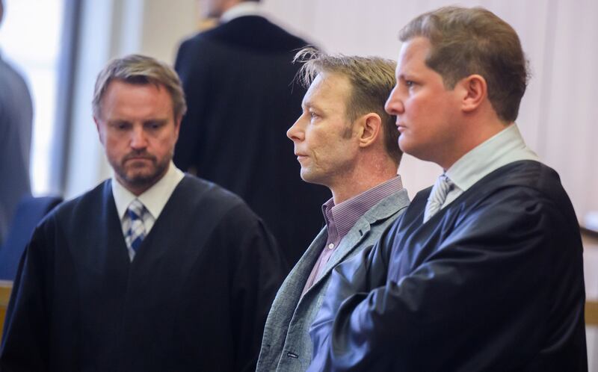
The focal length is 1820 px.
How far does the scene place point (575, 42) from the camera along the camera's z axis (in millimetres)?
8398

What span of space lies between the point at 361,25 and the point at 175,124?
11.6 feet

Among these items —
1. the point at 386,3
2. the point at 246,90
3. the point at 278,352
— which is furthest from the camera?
the point at 386,3

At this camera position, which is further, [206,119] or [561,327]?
[206,119]

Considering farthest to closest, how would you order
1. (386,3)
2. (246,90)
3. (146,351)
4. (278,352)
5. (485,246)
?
(386,3), (246,90), (146,351), (278,352), (485,246)

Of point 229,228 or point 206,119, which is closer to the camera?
point 229,228

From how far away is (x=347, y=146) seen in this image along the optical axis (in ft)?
12.3

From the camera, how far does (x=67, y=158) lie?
8687mm

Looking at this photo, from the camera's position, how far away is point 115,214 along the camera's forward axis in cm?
475

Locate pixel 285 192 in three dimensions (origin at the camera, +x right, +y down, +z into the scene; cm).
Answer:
(-4, 2, 591)

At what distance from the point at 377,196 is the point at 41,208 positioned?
8.55 feet

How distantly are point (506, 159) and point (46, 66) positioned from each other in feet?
20.5

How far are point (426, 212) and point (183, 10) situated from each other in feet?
18.0

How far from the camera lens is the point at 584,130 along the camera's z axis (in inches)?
332

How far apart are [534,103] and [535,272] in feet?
19.3

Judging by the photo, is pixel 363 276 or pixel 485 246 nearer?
pixel 485 246

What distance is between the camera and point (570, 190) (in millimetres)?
8484

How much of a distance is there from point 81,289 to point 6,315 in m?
0.28

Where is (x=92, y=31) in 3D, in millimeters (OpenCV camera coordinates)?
(-967, -726, 8531)

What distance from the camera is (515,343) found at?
2.62 metres

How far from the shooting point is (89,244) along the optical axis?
4746mm

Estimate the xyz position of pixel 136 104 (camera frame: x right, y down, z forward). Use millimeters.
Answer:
(-434, -219, 4871)

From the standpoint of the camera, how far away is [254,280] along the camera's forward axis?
4578 millimetres
